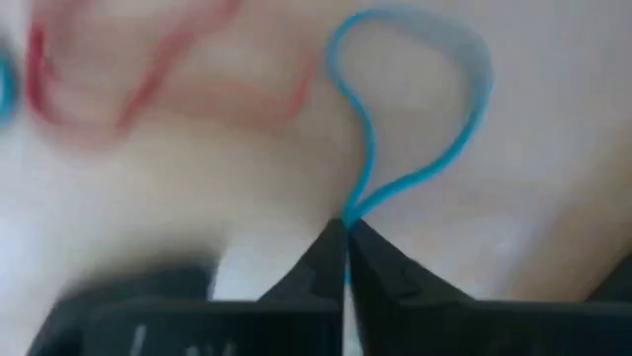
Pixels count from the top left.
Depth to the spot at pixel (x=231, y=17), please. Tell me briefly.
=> 8.0 cm from the camera.
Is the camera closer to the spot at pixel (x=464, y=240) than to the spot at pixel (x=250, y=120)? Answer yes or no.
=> No.
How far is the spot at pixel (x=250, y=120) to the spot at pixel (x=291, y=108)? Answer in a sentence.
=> It's about 1.2 cm.
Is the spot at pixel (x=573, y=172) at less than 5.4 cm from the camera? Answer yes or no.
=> No.
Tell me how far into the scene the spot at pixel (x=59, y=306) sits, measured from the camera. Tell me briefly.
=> Roughly 10.7 cm.
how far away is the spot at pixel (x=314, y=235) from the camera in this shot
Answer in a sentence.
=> The depth is 10.8 cm.
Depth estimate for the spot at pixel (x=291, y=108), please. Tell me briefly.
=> Estimated at 9.0 cm.
